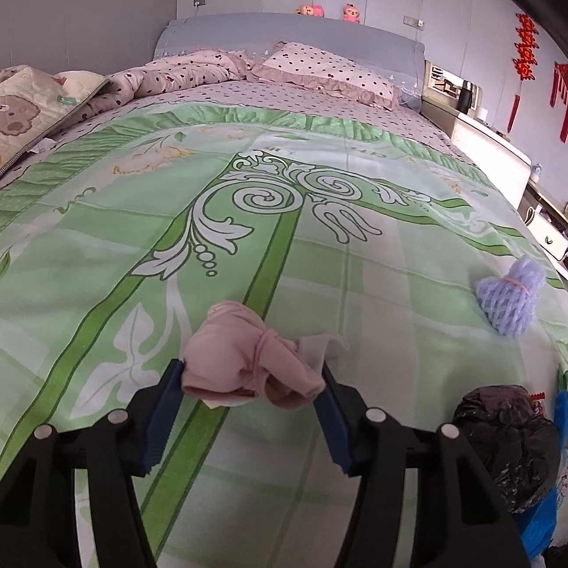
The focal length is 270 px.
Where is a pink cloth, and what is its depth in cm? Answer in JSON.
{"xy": [237, 359], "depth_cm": 10.0}
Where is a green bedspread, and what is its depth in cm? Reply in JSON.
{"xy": [64, 294], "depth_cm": 15.9}
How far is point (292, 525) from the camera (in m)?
0.08
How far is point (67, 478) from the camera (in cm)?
5.3
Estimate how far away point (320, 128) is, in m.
0.47
